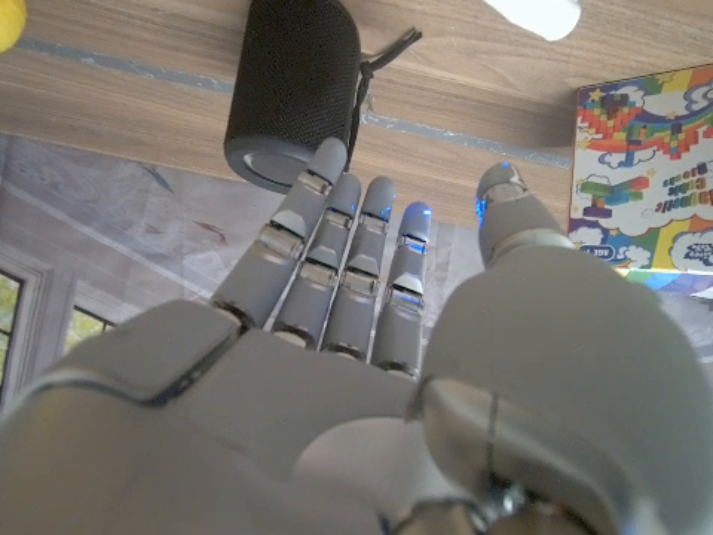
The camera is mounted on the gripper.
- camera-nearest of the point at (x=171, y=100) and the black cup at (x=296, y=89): black cup at (x=296, y=89)
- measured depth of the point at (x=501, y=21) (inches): 8.0
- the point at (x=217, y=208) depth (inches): 21.4
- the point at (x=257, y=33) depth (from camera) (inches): 8.0
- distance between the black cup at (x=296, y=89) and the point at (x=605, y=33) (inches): 7.4
